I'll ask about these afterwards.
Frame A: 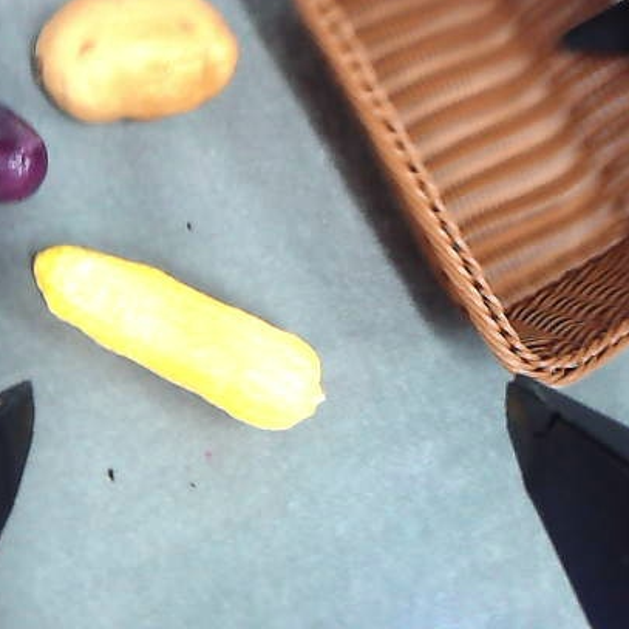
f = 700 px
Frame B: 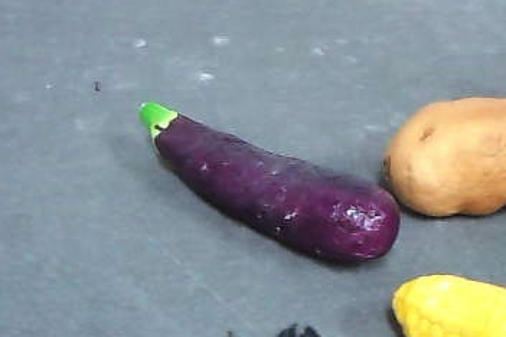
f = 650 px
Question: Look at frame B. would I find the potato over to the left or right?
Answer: right

